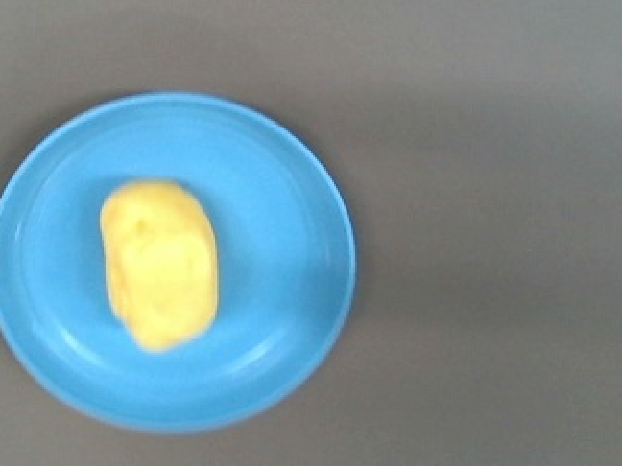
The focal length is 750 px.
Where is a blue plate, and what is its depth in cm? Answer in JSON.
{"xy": [287, 254], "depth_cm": 41.4}
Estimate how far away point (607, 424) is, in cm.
47.2
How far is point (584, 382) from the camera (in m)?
0.460
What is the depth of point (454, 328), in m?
0.443
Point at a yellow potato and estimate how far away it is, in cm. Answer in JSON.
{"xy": [158, 236], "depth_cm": 36.9}
